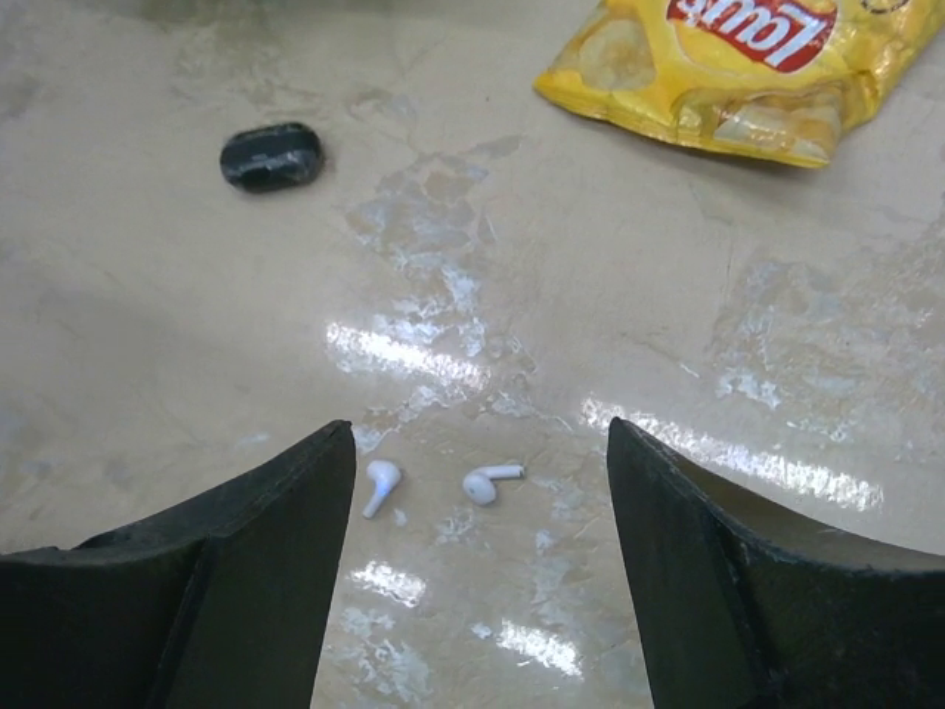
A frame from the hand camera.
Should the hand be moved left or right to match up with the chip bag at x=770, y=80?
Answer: Right.
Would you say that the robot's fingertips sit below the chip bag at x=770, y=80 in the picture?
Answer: Yes.
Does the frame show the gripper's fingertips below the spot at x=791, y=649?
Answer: No.
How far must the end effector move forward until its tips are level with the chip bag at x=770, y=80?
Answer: 23.3 centimetres.
